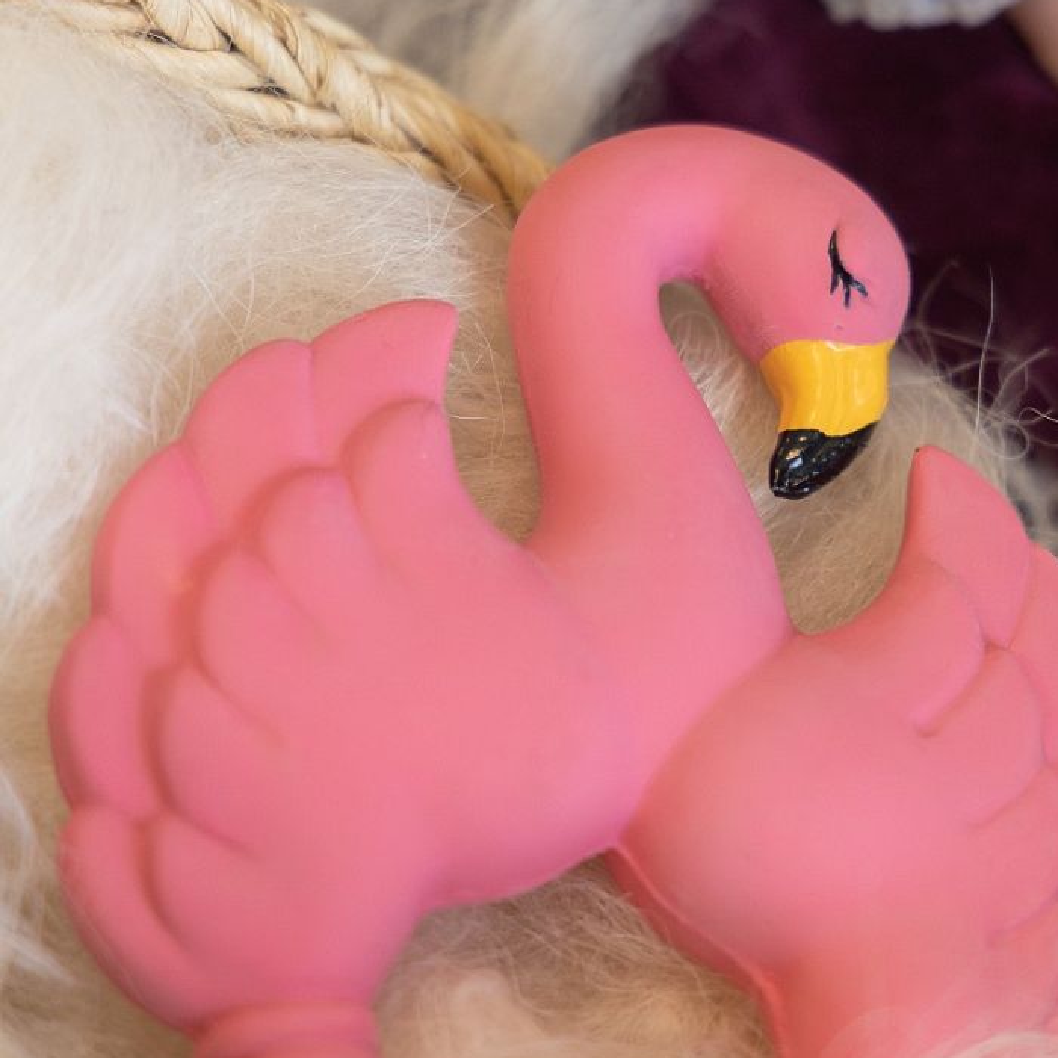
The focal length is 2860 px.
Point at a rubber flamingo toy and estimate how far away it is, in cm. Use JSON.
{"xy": [581, 717], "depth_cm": 23.0}
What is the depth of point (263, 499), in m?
0.231
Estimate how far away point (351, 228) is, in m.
0.260
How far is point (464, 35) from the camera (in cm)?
31.6
